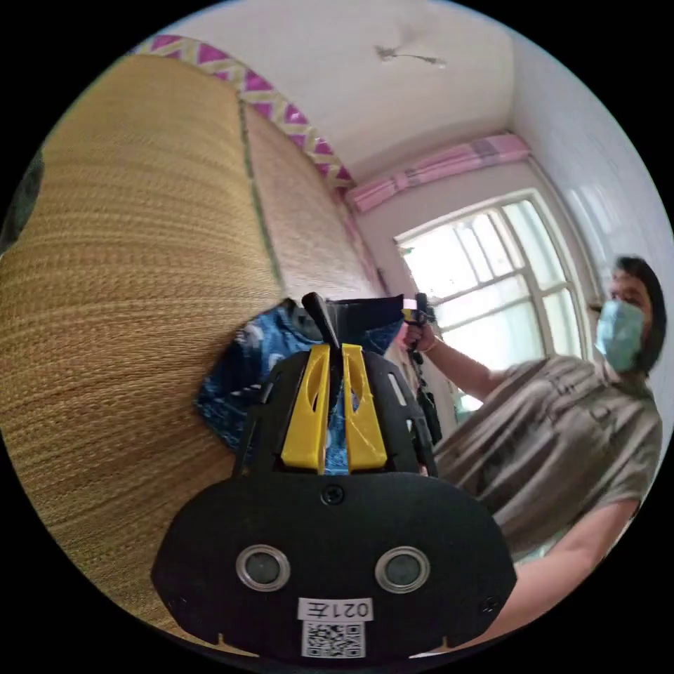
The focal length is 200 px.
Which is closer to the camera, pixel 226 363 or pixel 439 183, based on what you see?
pixel 226 363

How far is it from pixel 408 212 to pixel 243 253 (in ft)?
6.841

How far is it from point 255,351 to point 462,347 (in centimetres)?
228.9

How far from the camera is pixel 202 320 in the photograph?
23.2 cm

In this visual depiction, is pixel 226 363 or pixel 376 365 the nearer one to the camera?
pixel 376 365

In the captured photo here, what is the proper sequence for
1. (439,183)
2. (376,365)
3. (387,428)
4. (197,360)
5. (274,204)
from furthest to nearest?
(439,183) > (274,204) > (197,360) > (376,365) > (387,428)

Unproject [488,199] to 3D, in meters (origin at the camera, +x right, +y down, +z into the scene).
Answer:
(1.583, -1.527, 1.409)

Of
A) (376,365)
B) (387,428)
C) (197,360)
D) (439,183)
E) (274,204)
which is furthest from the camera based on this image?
(439,183)

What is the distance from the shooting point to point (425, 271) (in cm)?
198.0

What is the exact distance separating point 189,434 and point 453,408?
2.379 m

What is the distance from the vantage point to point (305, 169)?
1029mm

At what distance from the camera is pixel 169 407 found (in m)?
0.162

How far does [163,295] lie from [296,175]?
1060 millimetres

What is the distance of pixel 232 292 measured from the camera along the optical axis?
29.2 cm

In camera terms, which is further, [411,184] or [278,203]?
[411,184]

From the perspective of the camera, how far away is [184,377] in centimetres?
19.0

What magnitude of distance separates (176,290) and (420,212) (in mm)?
2271

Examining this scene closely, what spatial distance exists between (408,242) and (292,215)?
1711 millimetres

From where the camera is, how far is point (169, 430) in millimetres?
154

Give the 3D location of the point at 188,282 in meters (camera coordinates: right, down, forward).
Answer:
(-0.210, -0.085, 0.222)

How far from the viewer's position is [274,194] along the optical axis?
1.792ft

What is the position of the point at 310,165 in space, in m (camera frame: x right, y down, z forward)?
(-0.237, -1.463, 1.231)

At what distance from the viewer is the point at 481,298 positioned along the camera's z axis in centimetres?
180.4
